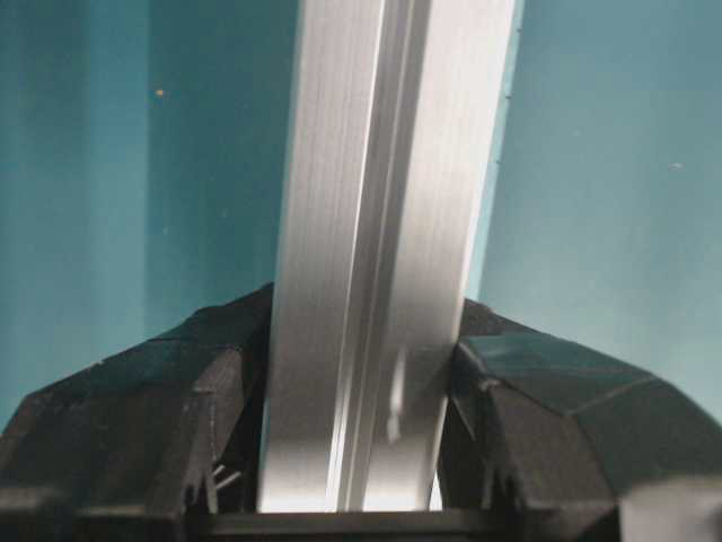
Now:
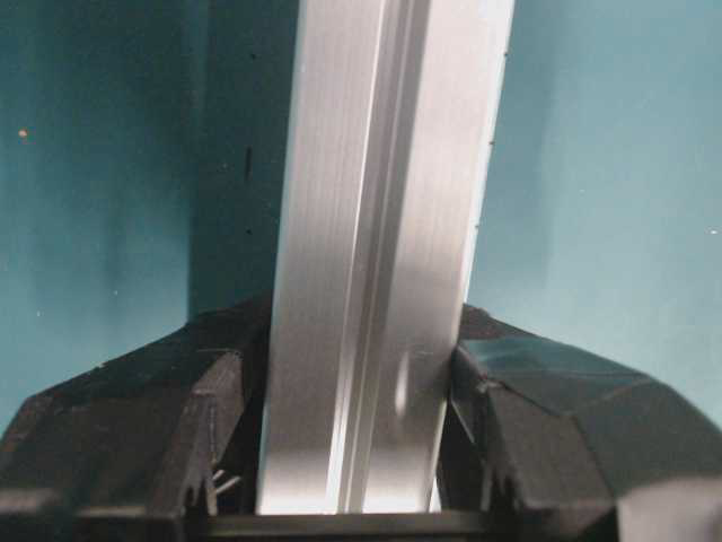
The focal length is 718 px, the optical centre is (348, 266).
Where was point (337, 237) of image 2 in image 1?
moved
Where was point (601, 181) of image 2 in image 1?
[610, 122]
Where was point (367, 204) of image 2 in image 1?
moved
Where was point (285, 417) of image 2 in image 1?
moved
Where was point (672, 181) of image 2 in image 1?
[664, 122]
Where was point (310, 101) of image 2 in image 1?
moved
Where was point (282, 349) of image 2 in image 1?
moved
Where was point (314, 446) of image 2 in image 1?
moved
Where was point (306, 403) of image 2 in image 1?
moved
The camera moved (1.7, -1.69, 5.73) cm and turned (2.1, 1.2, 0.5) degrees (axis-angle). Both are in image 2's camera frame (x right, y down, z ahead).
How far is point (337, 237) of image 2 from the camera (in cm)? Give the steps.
Match in image 1: it moved, so can't triangulate
Depth by eye ≈ 10.8 cm
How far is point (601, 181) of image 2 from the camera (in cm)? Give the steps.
Match in image 1: (610, 122)
Lens distortion: small
With the camera's turn undone = (610, 122) rotated by (-2.1, -1.2, -0.5) degrees = (590, 148)
Parallax in y = 148 - 181 = -33 px
Pixels from centre = 148 - 266 = -118 px
Depth = (focal length * move down - pixels from centre * move ahead) / parallax = (718 * (-1.69) - (-118) * 5.73) / (-33) = (-1213.42 - (-676.14)) / (-33) = -537.28 / (-33) = 16.3 cm
